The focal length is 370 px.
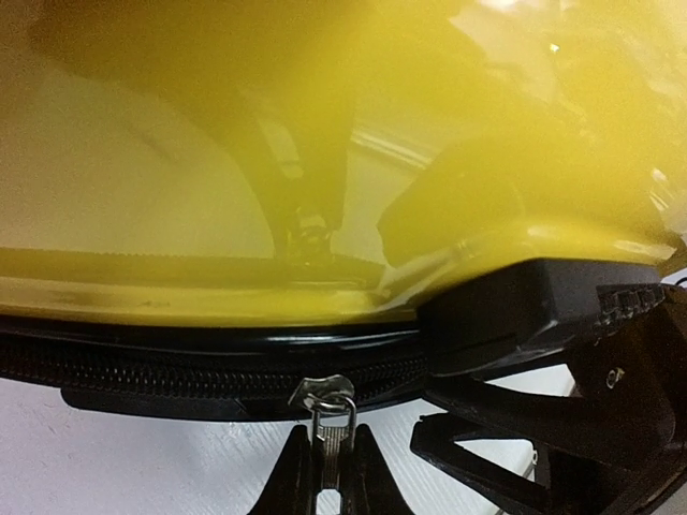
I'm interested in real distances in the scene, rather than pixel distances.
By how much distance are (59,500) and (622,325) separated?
0.255m

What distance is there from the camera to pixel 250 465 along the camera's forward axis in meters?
0.172

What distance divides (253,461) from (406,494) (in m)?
0.108

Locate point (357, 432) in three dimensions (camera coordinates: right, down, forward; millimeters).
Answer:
(6, 46, 85)

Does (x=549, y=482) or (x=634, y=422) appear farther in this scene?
(x=549, y=482)

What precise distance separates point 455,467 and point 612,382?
0.213 ft

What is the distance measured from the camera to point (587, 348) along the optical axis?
0.103m

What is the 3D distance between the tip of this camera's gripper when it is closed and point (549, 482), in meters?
0.089

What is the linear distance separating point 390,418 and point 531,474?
171mm

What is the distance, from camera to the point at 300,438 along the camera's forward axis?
0.083 metres

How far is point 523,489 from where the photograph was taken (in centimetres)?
10.4

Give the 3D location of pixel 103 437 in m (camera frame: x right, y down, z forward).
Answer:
(-0.115, 0.092, 0.142)

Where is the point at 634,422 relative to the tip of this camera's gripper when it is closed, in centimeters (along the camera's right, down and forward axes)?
(8.2, -0.6, -2.5)

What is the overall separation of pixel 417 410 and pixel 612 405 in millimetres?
168

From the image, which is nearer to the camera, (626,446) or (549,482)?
(626,446)

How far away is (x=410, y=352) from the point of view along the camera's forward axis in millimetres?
133

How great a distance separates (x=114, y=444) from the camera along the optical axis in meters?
0.143

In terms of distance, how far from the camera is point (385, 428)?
0.215m

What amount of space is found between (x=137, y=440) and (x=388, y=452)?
0.493 ft

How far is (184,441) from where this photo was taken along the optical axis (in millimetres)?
161

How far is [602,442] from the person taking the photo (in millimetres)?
74

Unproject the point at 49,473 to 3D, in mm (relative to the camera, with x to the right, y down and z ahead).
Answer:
(-142, 110, 120)
